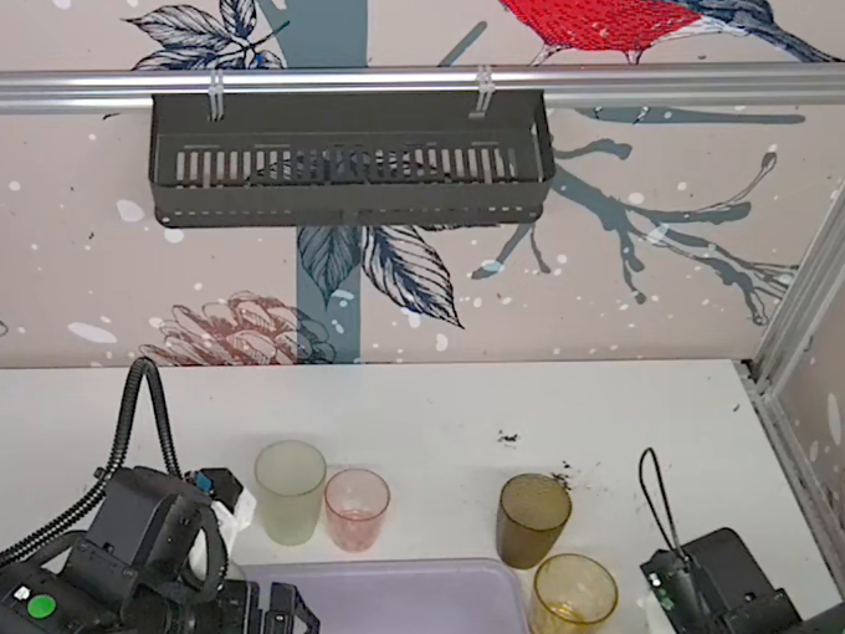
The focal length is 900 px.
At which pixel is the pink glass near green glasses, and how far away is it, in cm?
(356, 500), 105.7 cm
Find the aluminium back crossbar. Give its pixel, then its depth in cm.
(170, 90), 93.8 cm
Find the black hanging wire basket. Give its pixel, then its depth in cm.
(218, 160), 95.2 cm
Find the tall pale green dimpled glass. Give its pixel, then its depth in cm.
(288, 475), 98.6 cm
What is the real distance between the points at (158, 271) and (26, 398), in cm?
26.3
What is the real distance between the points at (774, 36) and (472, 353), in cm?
49.9
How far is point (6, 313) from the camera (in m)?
1.200
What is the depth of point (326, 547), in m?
1.042
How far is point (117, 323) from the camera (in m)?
1.213
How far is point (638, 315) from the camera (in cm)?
120.7
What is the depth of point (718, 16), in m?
0.916
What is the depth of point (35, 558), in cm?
56.7
